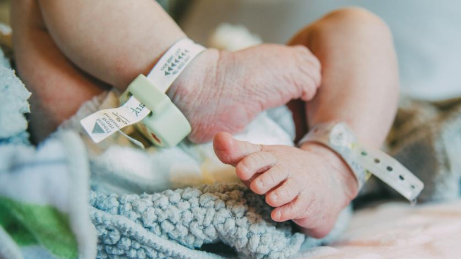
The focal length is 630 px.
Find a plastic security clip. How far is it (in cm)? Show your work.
Location: (160, 115)
Endpoints: (133, 80), (178, 143)
Size in pixels = √((178 - 133)² + (143 - 80)²) = 77 px
Actual size ≈ 3.9 cm
Depth = focal length × actual size / size in pixels = 630 × 3.9 / 77 = 31.9 cm
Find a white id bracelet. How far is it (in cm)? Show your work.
Location: (149, 102)
Endpoints: (96, 142), (204, 48)
Size in pixels = √((204 - 96)² + (142 - 48)²) = 143 px
Actual size ≈ 7.3 cm
Depth = focal length × actual size / size in pixels = 630 × 7.3 / 143 = 32.2 cm
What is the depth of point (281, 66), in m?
0.348
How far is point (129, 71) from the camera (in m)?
0.328
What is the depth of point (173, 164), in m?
0.329
